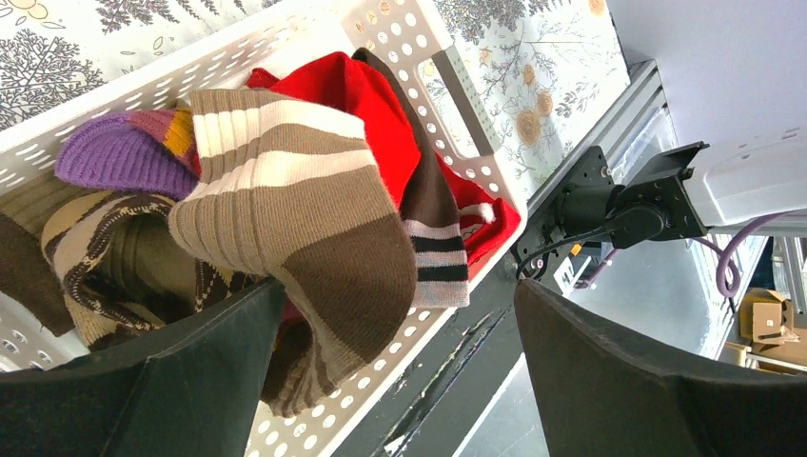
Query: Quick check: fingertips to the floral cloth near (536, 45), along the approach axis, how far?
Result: The floral cloth near (536, 45): 365 mm.
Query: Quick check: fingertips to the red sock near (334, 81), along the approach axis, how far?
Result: The red sock near (334, 81): 124 mm.
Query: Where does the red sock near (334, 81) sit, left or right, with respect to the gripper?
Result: Left, as far as I can tell.
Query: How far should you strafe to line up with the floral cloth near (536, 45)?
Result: 146 mm to the right to line up with the floral cloth near (536, 45).
